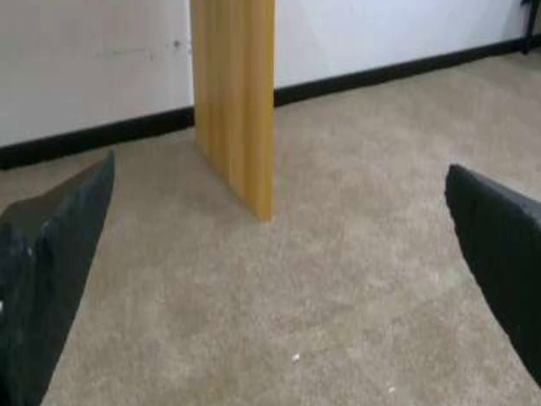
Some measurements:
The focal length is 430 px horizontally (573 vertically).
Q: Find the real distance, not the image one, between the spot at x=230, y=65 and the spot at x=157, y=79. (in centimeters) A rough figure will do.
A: 37 centimeters
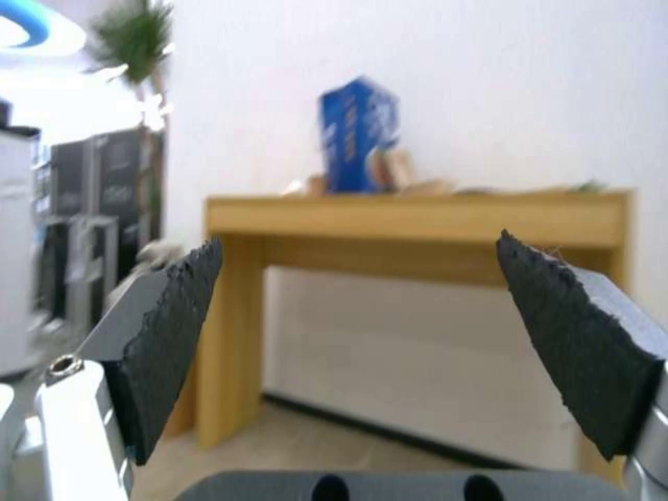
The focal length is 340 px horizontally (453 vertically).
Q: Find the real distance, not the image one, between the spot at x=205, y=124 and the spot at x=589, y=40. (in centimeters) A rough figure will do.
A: 186 centimeters
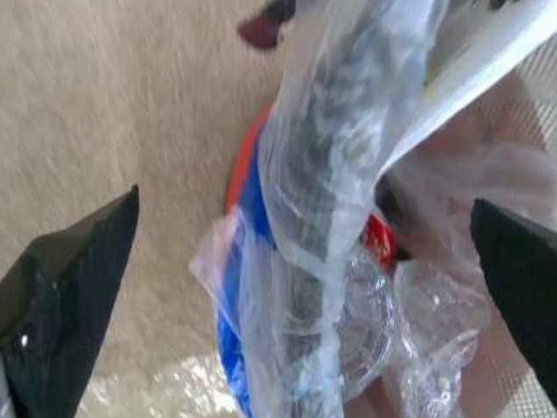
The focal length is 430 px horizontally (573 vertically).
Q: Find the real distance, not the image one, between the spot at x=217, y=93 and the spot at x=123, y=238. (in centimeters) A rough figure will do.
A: 24 centimeters
